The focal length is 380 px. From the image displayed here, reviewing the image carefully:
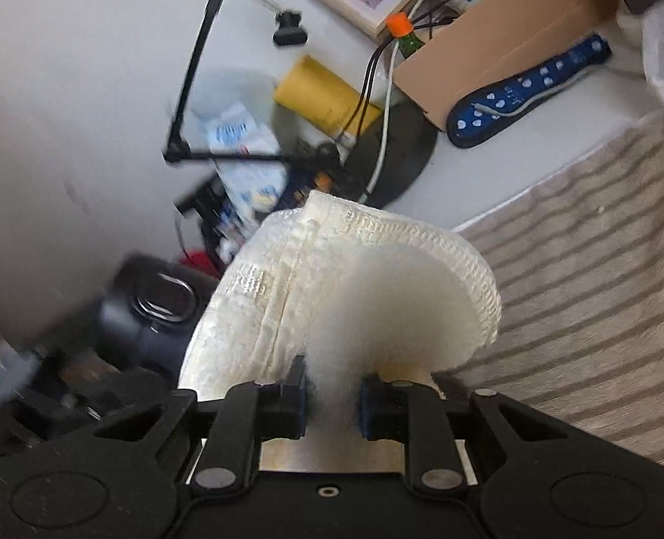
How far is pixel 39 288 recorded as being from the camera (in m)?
1.28

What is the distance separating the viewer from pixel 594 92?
0.24 meters

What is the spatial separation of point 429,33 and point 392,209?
0.20m

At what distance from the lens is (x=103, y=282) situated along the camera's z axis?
1.13 meters

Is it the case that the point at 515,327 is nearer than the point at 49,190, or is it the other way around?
the point at 515,327

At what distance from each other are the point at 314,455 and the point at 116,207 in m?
0.93

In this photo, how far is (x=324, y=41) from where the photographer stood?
19.57 inches

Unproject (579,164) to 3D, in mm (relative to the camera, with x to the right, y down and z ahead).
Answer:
(183, -79, 233)

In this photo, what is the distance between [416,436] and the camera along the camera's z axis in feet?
0.23

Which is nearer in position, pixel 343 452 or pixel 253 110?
pixel 343 452

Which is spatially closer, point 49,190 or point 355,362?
point 355,362

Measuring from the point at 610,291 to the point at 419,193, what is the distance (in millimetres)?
244

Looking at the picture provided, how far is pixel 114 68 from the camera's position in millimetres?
540

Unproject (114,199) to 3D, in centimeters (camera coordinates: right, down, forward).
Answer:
(-52.5, -17.5, 81.4)

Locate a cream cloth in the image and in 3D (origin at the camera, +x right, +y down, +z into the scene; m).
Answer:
(353, 297), at (0.007, 0.009, 0.128)

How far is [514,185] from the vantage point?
286 millimetres

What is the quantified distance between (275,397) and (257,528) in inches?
2.01

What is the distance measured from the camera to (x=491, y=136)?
0.33 m
